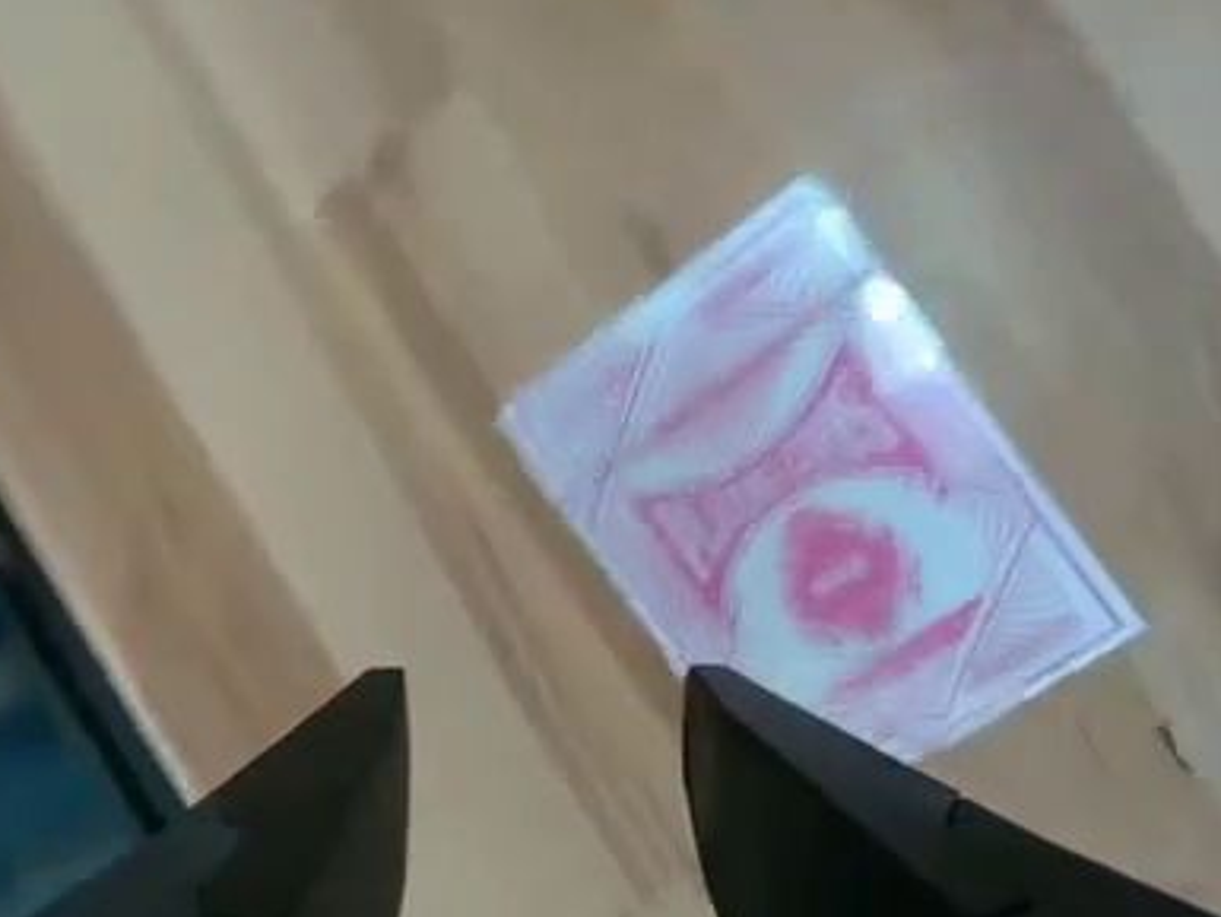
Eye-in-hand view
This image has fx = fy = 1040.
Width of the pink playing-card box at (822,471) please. 6.5cm
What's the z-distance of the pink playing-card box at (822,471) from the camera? 17.1cm
